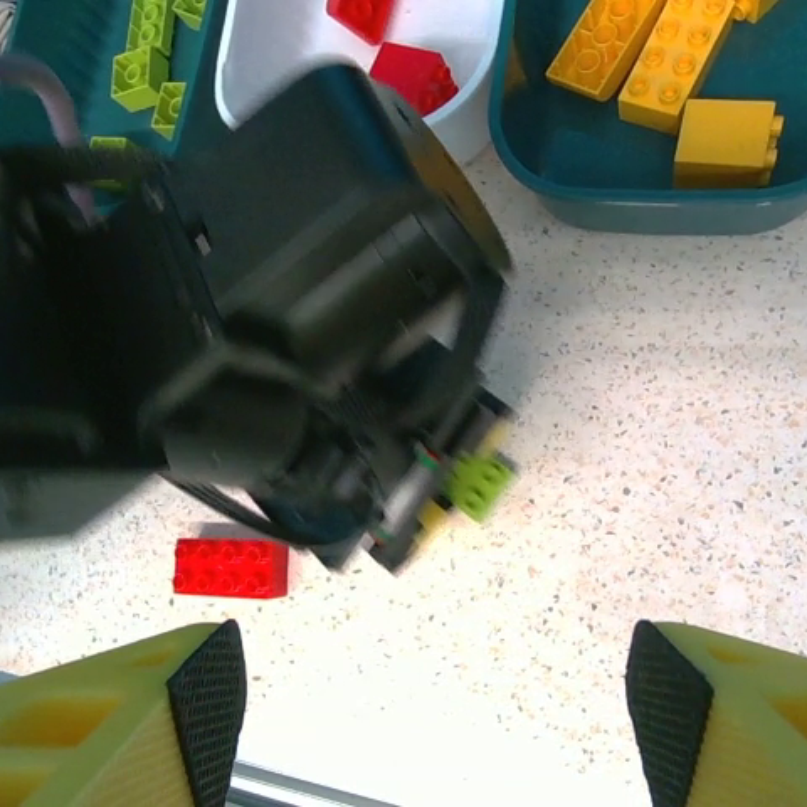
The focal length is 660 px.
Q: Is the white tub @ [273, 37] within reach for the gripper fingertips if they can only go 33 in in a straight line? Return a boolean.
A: True
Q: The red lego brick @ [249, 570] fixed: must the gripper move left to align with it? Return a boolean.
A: True
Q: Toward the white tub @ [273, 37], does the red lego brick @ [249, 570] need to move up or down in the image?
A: up
